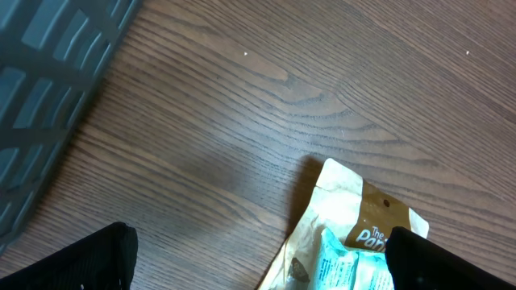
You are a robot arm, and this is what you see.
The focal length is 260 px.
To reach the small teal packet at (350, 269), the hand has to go right.
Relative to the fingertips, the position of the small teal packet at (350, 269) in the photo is lower.
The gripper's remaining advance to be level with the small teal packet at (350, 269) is 3.0in.
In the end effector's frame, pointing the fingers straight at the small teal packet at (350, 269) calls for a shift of 3.0in right and 4.4in down.
